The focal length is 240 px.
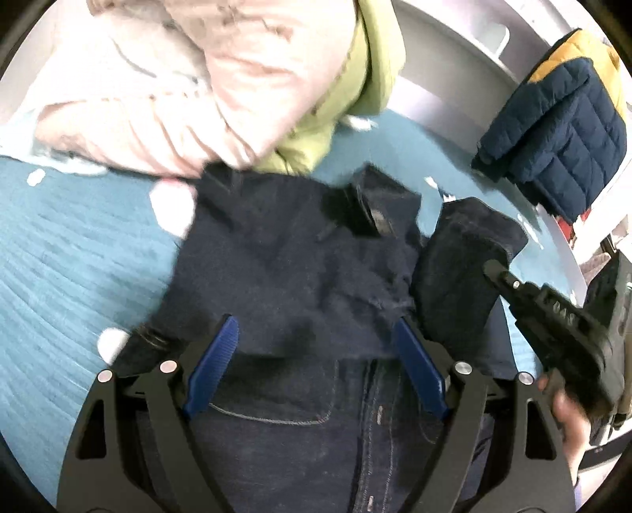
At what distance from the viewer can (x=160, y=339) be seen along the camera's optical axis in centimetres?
16.3

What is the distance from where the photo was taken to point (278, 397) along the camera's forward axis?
17.1 cm

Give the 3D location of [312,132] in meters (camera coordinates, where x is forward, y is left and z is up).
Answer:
(0.313, 0.005, 0.172)

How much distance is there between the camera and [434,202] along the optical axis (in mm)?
433

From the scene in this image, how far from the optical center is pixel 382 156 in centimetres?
46.7

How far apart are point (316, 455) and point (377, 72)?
18.80 inches

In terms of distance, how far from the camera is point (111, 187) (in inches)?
8.49

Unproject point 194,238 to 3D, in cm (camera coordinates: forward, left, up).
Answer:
(22.5, 12.2, 1.7)

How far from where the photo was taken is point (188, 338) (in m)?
0.171

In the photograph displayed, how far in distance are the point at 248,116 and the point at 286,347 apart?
21.4 cm

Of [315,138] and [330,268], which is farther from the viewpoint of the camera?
[315,138]

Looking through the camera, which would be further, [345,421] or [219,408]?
[345,421]

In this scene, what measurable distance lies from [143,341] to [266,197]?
0.205 meters

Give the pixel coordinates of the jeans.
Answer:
[454,284]

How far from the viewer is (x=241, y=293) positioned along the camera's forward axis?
21.2cm

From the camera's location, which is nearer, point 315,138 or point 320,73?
point 320,73

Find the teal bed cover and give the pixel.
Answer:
(71,268)

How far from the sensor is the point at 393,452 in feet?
0.526

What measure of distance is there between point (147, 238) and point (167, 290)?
0.065m
